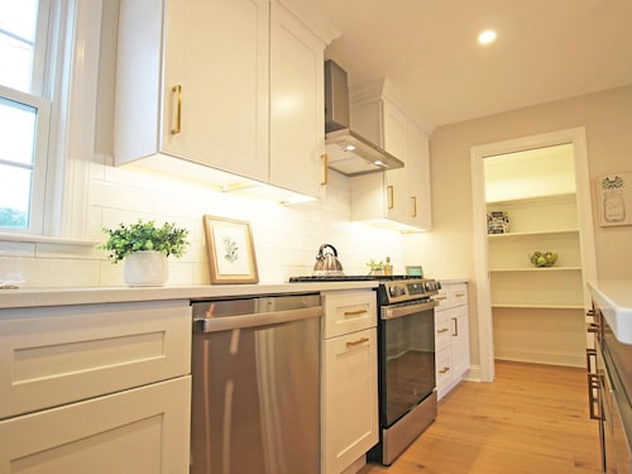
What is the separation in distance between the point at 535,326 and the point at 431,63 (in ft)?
10.4

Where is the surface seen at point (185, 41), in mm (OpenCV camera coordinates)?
(-512, -776, 1526)

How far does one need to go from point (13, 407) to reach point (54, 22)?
148 cm

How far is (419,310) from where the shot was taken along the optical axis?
221 centimetres

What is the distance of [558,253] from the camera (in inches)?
157

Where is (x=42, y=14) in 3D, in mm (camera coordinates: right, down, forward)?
(-1056, -863, 1542)

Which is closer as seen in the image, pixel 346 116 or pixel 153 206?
pixel 153 206

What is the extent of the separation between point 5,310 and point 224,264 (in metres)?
1.12

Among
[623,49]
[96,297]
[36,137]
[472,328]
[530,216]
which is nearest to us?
[96,297]

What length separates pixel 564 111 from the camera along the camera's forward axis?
316 cm

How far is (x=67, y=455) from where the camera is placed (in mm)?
837

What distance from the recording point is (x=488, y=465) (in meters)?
1.78

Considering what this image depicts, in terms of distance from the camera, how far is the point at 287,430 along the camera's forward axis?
134 centimetres

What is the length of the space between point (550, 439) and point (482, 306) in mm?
1424

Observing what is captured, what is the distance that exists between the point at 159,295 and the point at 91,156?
848 millimetres

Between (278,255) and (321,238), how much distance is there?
50 centimetres

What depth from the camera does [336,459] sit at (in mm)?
1554

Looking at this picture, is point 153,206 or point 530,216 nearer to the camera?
point 153,206

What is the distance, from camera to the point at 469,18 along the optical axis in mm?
2205

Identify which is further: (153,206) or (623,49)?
(623,49)

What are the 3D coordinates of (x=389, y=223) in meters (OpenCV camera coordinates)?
(0.66, -0.12, 3.19)

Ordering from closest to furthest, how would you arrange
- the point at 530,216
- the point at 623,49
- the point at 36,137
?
the point at 36,137
the point at 623,49
the point at 530,216

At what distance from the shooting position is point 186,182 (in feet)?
6.02
